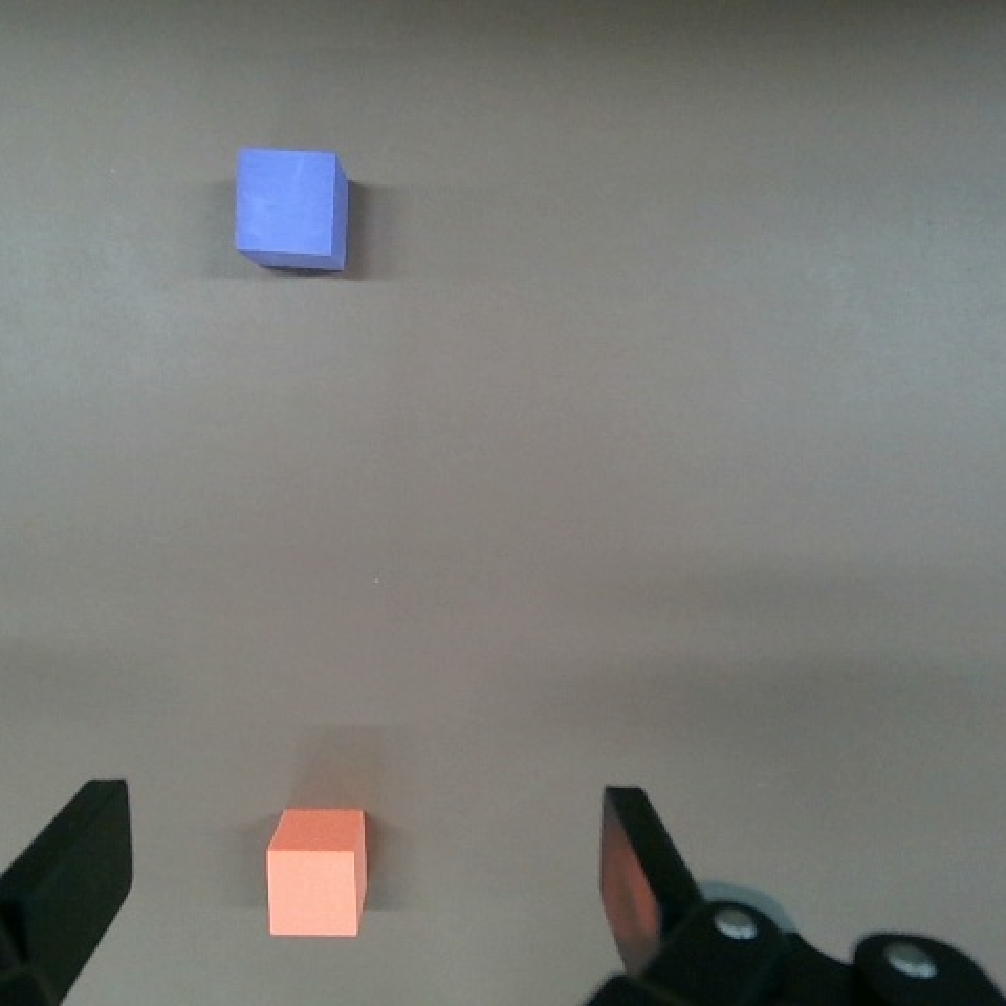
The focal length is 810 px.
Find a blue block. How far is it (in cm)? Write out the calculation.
Pixel: (288, 189)
Endpoints: (235, 210), (346, 210)
Size in pixels = 346 - 235 = 111 px
Actual size ≈ 6.7 cm
Distance = focal length × actual size / size in pixels = 810 × 6.7 / 111 = 48.9 cm
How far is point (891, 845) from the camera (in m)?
0.590
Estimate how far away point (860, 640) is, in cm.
57.0
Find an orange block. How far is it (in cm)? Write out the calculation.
Pixel: (317, 849)
Endpoints: (316, 810), (316, 935)
Size in pixels = 935 - 810 = 125 px
Actual size ≈ 8.3 cm
Distance = focal length × actual size / size in pixels = 810 × 8.3 / 125 = 53.8 cm
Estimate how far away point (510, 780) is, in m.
0.593
